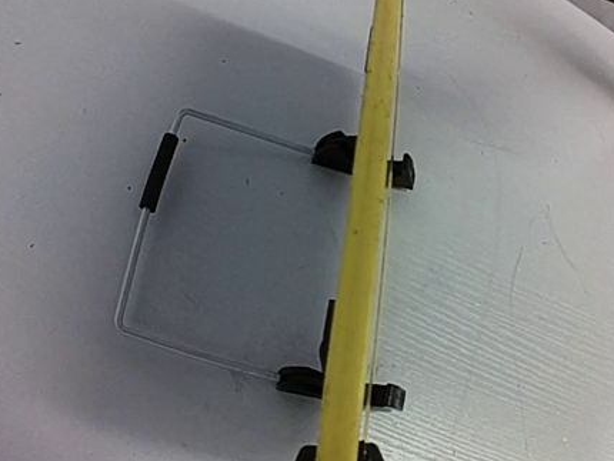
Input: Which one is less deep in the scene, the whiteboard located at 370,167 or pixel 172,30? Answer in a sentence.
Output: Of the whiteboard located at 370,167 and pixel 172,30, the lower depth value goes to the whiteboard located at 370,167.
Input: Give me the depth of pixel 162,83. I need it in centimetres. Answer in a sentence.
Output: Measured from the camera, pixel 162,83 is 34.7 centimeters away.
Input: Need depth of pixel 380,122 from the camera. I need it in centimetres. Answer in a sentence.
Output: Pixel 380,122 has a depth from the camera of 9.1 centimeters.
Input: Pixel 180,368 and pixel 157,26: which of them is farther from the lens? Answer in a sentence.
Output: Comparing pixel 157,26 and pixel 180,368, the more distant object is pixel 157,26.
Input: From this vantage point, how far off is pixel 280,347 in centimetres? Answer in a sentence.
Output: Pixel 280,347 sits 28.7 centimeters from the camera.
